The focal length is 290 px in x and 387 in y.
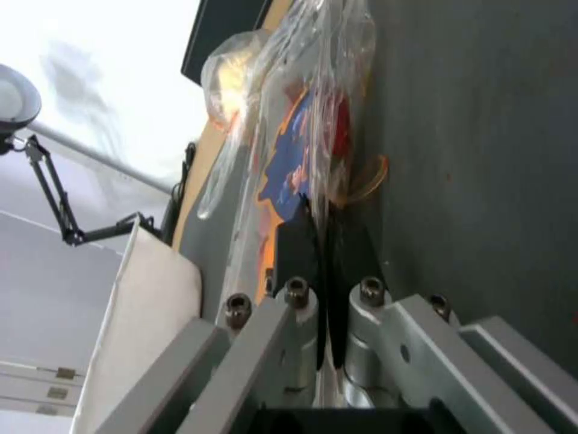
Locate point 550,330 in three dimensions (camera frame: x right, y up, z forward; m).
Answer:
(0.069, -0.023, 0.077)

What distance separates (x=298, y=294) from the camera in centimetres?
8.9

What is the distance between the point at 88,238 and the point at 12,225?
423mm

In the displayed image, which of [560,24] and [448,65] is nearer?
[560,24]

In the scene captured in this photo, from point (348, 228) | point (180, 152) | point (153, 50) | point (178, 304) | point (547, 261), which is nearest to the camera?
point (547, 261)

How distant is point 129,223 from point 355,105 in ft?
2.616

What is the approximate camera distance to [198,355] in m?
0.072

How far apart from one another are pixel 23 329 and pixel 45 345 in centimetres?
7.3

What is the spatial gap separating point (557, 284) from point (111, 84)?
2.924 ft

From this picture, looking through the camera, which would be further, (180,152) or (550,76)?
(180,152)

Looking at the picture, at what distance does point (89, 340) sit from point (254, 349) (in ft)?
3.740

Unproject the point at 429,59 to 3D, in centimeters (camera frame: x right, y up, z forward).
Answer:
(6.6, 5.6, 13.8)

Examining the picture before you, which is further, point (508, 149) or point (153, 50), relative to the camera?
point (153, 50)

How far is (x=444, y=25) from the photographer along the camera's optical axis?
0.135 metres

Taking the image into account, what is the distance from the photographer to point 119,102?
30.61 inches

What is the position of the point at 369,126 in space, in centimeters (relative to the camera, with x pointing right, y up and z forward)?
(4.4, 3.8, 16.4)

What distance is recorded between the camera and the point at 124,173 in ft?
3.093

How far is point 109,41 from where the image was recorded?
0.671 m

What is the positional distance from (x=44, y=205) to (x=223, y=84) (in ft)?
3.317

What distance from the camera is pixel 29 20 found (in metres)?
0.650

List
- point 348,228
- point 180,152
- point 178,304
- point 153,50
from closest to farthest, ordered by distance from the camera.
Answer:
point 348,228
point 178,304
point 153,50
point 180,152

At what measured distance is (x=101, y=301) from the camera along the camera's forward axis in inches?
41.00

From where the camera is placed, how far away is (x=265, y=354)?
0.224ft
